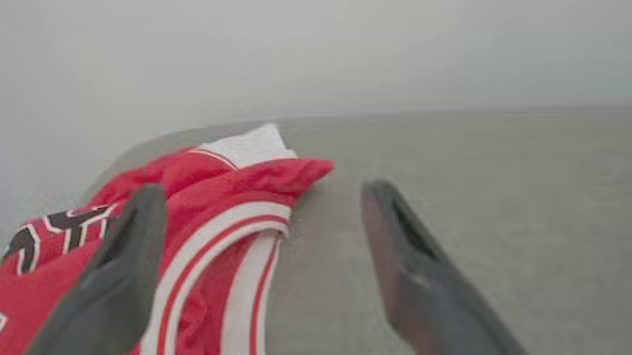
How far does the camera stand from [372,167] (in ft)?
1.258

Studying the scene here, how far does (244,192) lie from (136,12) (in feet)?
1.133

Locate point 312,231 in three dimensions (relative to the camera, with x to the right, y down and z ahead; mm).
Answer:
(-3, 35, 335)

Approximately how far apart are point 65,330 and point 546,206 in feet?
1.023

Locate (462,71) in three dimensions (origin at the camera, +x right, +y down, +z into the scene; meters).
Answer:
(0.156, -0.115, 0.539)

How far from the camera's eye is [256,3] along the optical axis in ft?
1.672

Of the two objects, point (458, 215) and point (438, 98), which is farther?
point (438, 98)

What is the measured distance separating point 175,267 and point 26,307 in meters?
0.068

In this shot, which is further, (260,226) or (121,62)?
(121,62)

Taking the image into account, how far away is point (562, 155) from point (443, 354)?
33.6 cm

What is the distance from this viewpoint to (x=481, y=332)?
73mm

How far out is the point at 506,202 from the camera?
33.3 cm

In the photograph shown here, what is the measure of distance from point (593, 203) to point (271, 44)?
34.7 cm

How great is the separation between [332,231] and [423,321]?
254mm

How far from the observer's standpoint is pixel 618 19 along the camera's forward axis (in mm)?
491

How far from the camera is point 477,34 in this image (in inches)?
20.18

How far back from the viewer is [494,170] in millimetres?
363

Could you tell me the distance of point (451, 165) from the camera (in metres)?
0.374

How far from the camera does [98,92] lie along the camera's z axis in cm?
58.2

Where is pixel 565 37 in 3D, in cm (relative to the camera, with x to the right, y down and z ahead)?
(25.0, -14.2, 50.6)
